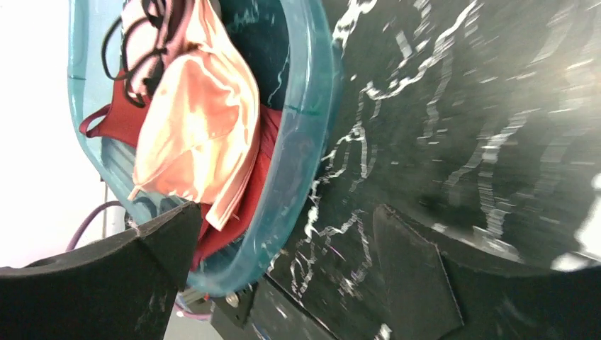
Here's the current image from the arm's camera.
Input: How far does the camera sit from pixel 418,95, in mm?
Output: 199 mm
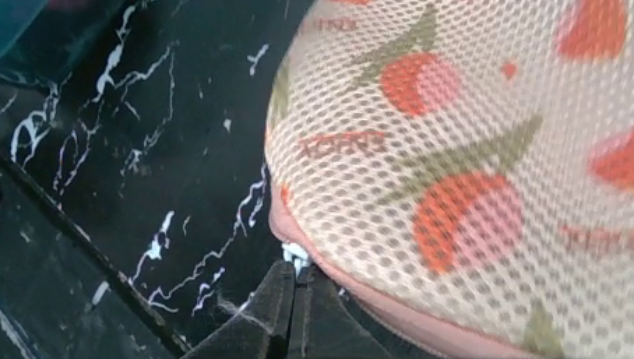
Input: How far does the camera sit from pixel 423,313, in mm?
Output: 120 mm
